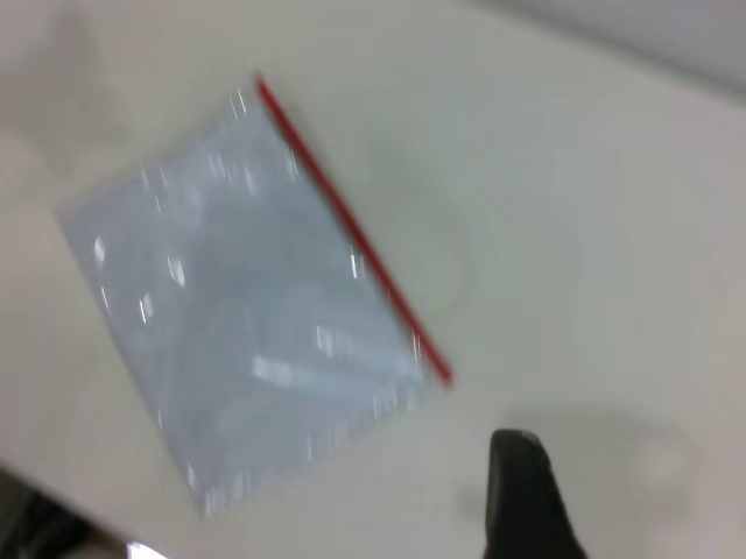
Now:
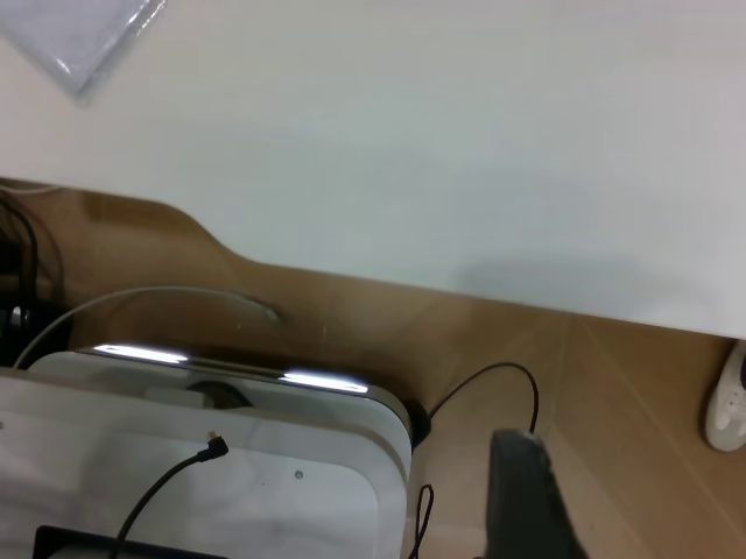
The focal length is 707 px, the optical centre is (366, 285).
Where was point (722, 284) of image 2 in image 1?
out of view
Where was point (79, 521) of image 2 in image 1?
out of view
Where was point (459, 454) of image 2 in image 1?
out of view
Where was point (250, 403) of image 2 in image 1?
out of view
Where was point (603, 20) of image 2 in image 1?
out of view
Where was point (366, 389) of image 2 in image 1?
out of view
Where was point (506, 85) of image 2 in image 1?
out of view
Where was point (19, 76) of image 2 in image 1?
[165, 486]
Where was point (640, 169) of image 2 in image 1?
out of view
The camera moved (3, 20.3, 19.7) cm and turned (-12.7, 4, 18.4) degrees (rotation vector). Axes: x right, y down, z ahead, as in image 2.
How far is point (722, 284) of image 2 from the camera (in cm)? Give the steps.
Match in image 1: out of view, so can't triangulate
Estimated depth ≈ 38.1 cm
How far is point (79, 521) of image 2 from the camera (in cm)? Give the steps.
Match in image 1: out of view, so can't triangulate
Estimated depth ≈ 64.5 cm
